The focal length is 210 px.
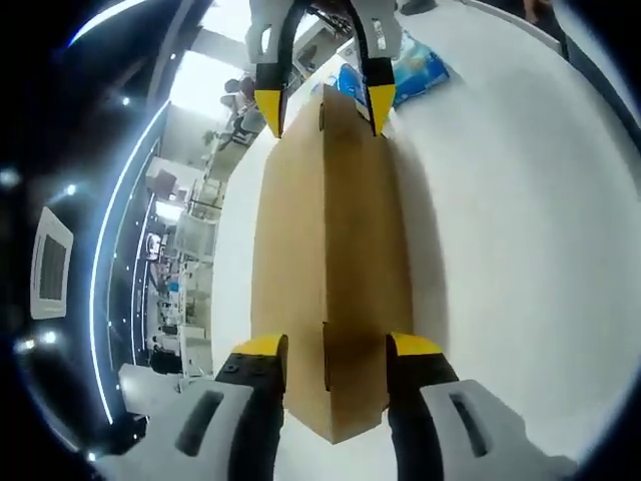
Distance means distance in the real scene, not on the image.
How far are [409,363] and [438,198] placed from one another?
0.14 metres

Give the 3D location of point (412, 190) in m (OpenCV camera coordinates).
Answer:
(0.077, -0.052, 0.189)

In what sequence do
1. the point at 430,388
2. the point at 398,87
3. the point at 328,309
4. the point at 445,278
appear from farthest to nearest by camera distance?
the point at 398,87 → the point at 445,278 → the point at 328,309 → the point at 430,388

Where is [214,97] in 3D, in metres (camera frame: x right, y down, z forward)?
(-2.509, -3.145, 3.194)

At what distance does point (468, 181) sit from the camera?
0.483ft

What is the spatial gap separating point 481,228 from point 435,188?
58mm

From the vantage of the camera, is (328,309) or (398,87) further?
(398,87)

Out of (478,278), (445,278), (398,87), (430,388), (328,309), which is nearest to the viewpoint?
(430,388)

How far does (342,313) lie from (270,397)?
5.8 centimetres

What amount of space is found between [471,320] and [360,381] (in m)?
0.09

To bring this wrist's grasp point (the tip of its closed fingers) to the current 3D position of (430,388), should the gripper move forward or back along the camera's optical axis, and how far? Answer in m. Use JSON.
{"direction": "back", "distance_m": 0.068}

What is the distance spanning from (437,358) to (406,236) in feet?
0.40

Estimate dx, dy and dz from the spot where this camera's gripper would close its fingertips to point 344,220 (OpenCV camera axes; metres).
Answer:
(0.010, -0.065, 0.004)

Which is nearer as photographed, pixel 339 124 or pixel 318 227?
pixel 318 227

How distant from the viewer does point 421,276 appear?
16.4cm

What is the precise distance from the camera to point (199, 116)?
3.48 meters

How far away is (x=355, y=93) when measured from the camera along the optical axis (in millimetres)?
218

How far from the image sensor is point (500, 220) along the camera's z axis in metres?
0.12

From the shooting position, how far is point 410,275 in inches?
6.61

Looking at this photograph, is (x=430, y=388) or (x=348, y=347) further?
(x=348, y=347)

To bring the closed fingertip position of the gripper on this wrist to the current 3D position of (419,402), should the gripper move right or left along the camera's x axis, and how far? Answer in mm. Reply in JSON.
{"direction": "right", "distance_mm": 31}

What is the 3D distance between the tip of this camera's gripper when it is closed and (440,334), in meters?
0.09

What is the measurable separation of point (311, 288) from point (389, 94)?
0.14m

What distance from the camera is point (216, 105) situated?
3373mm

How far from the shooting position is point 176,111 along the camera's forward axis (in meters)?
3.09

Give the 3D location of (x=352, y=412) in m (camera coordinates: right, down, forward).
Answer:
(0.011, 0.096, 0.093)

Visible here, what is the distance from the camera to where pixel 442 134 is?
0.569 ft
